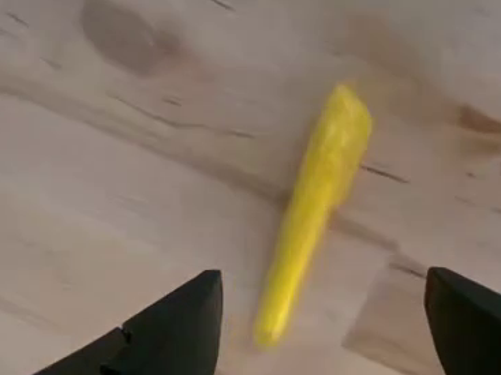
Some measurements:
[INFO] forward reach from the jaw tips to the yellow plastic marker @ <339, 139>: 1.2 inches
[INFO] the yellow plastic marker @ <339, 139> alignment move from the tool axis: Right 0.2 inches, then up 1.2 inches
